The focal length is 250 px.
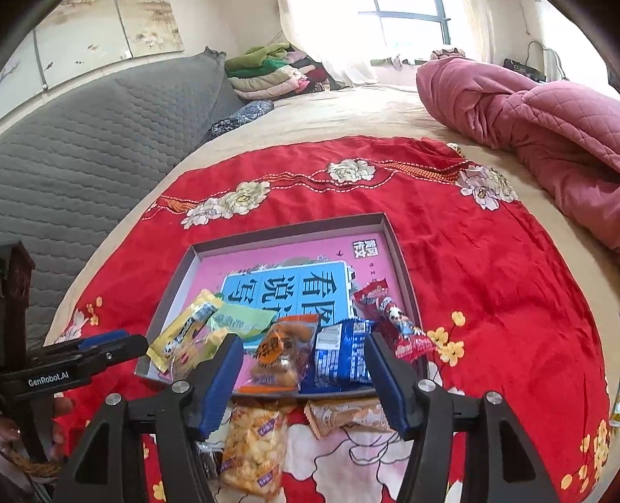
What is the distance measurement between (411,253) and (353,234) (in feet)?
0.283

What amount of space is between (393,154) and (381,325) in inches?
15.51

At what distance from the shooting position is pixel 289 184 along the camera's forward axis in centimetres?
47.6

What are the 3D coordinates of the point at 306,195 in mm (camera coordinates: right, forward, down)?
(-5, 426, -100)

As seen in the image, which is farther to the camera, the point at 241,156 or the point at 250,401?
the point at 241,156

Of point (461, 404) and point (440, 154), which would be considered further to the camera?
point (440, 154)

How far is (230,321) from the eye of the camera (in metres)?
0.253

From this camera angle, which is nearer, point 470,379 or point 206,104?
point 470,379

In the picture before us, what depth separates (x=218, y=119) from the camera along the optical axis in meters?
1.266

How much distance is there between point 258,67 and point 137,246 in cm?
163.8

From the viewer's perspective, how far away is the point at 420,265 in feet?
0.889

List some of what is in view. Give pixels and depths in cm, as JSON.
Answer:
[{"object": "red cloth", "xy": [508, 274], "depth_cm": 22.9}]

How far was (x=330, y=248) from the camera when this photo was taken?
1.081 ft

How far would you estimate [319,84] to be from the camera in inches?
63.42

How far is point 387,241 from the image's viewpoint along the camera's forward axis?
311 millimetres

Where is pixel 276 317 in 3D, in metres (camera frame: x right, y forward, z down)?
(-0.037, 0.261, 0.073)

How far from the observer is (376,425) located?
0.148m

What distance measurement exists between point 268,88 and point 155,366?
1.861 metres
